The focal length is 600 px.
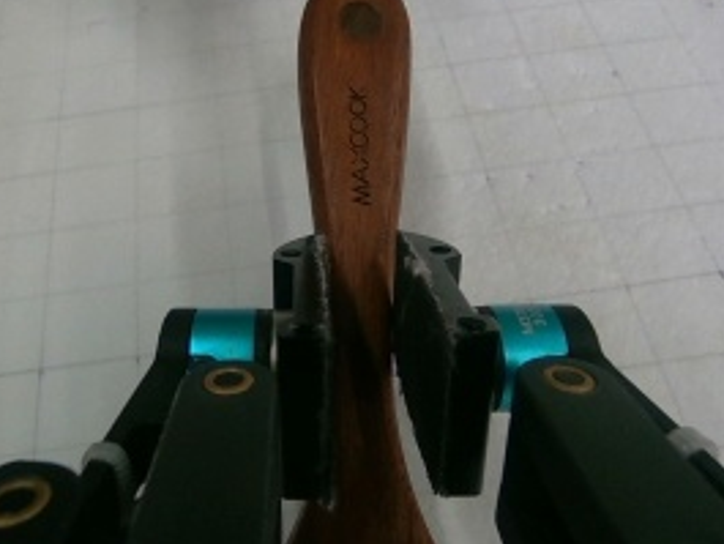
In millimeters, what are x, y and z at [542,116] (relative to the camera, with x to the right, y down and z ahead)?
(51, -45, 175)

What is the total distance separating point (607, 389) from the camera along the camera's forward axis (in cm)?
6.8

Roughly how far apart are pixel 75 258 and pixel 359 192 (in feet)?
0.299

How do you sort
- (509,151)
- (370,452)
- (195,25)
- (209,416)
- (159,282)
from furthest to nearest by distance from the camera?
(195,25) → (509,151) → (159,282) → (370,452) → (209,416)

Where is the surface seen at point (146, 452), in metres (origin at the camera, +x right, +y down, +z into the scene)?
(-0.026, 0.021, 0.068)

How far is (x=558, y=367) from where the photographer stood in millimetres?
71

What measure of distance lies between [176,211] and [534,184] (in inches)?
3.79

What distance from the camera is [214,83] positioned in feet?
0.582

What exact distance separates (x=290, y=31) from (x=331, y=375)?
0.143 metres

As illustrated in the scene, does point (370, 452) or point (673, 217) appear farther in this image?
point (673, 217)

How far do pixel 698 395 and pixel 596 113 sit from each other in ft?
0.267

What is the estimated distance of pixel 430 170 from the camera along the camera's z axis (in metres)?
0.165

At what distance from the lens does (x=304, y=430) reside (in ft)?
0.251

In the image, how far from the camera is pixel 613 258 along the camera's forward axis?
6.08 inches

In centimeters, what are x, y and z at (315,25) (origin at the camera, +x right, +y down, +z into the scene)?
(-0.9, -4.4, 10.6)

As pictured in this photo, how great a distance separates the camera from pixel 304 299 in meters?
0.080

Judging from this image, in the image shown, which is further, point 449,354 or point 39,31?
point 39,31

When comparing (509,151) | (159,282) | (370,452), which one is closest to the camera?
(370,452)

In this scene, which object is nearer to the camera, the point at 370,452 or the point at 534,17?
the point at 370,452

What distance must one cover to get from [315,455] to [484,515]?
0.059 metres

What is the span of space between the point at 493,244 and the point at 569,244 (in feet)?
0.063

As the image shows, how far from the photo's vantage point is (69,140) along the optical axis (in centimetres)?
16.6

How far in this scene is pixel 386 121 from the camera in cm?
10.1
